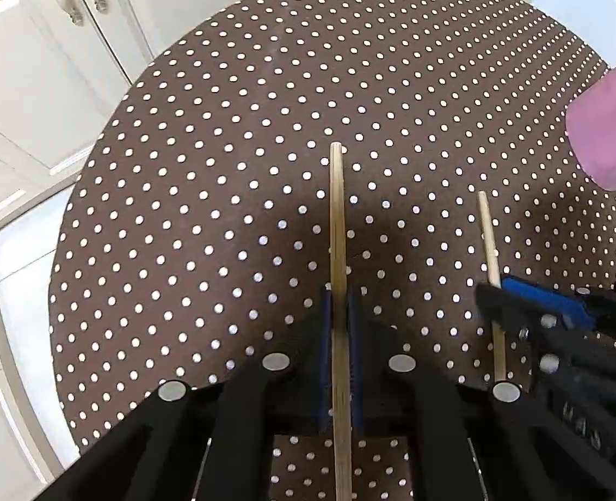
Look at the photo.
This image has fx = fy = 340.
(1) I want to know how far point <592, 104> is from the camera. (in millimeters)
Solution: 147 mm
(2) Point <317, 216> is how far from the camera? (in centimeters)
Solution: 15.8 cm
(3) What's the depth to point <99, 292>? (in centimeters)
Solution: 14.7 cm
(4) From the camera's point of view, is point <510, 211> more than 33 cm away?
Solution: no
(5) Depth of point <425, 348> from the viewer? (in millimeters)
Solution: 153 mm
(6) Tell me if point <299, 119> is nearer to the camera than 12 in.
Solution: yes
